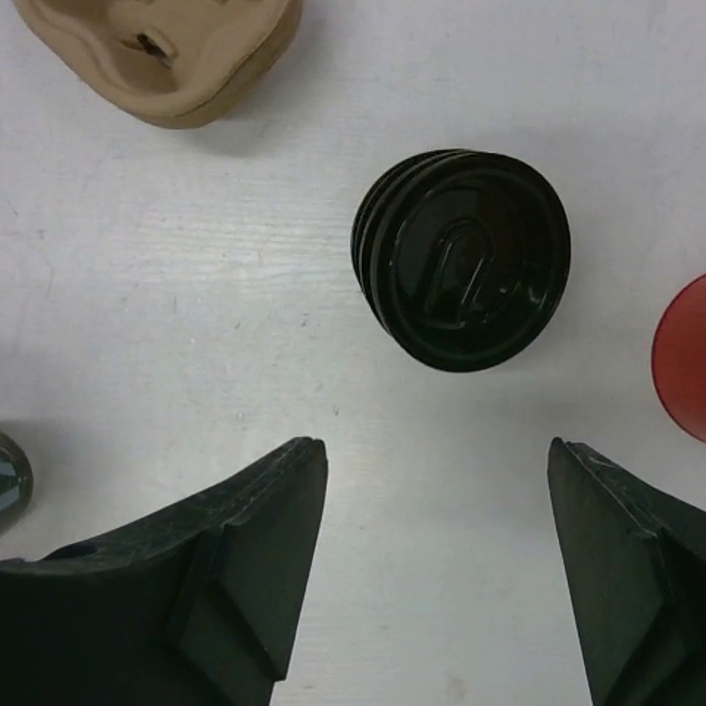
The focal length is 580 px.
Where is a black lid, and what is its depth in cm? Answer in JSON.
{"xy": [462, 246], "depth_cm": 24.8}
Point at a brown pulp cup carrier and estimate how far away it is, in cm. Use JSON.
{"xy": [174, 62], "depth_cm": 28.0}
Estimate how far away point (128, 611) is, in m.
0.057
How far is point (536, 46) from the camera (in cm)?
31.2
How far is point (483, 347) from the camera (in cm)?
25.5
